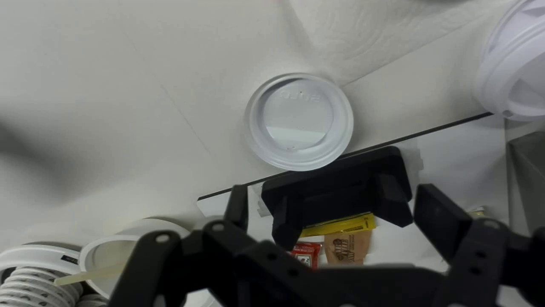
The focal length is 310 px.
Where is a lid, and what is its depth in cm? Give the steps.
Location: (298, 121)
Opposite edges: (245, 122), (353, 122)
Size in pixels = 353 - 245 = 108 px
True size ≈ 9.1 cm
Depth = focal length * true size / size in pixels = 310 * 9.1 / 108 = 26.1 cm
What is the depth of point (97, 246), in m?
0.34
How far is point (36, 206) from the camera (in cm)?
38.3
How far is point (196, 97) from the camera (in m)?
0.28
